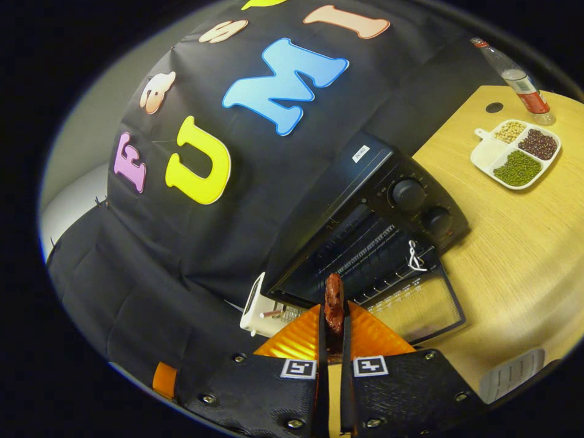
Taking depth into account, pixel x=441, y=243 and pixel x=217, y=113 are 0.711 meters apart.
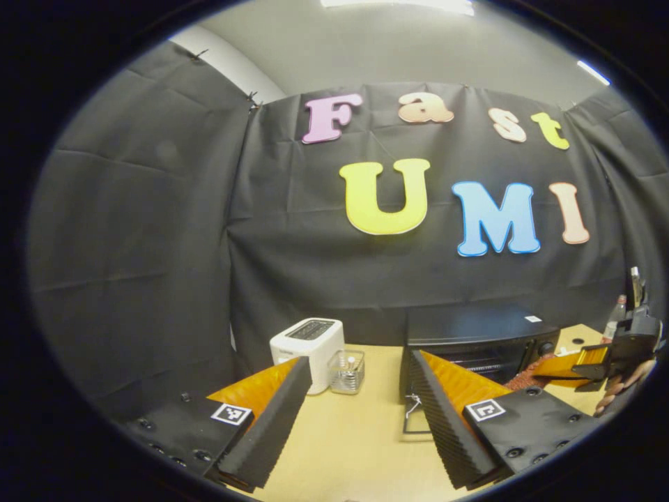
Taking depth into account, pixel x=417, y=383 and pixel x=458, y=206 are 0.802 meters apart.
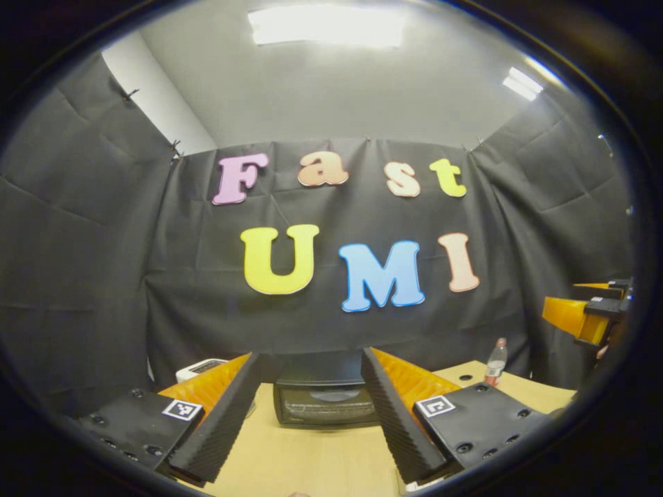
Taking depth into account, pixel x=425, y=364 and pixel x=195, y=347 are 1.047 meters apart.
